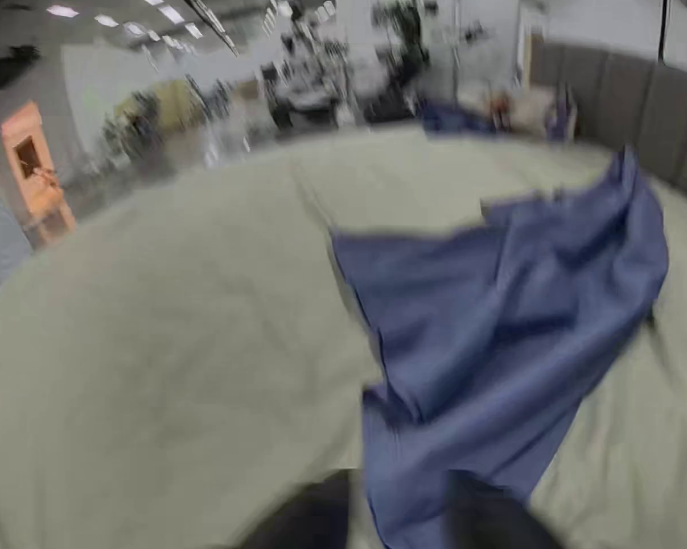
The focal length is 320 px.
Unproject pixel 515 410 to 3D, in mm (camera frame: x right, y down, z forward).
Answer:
(103, 81, 163)

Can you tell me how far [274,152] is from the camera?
2.674 feet

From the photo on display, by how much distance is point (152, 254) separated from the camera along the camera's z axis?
1.522ft

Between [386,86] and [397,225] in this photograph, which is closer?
[397,225]

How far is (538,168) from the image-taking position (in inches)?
22.34

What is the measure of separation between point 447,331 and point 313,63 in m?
4.259

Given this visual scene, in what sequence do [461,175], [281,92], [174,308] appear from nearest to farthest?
1. [174,308]
2. [461,175]
3. [281,92]

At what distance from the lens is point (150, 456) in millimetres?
196

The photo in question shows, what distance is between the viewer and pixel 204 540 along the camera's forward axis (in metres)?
0.144

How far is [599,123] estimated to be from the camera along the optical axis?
70.4 centimetres

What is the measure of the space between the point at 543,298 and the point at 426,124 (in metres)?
0.820

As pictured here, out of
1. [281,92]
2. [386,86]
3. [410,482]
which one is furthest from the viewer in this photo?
[281,92]

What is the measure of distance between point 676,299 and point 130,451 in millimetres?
583

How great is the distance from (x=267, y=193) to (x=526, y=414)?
530 millimetres

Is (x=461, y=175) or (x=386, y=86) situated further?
(x=386, y=86)

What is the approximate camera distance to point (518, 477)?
0.461 ft

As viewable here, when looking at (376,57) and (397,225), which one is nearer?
(397,225)

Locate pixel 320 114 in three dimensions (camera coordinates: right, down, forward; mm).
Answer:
(-337, -1965, 3726)

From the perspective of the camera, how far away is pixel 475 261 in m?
0.314

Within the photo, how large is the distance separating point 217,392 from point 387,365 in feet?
0.451

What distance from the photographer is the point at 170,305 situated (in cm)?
34.4

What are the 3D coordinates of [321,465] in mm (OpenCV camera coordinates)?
(-18, 117, 178)

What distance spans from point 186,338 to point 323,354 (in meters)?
0.145
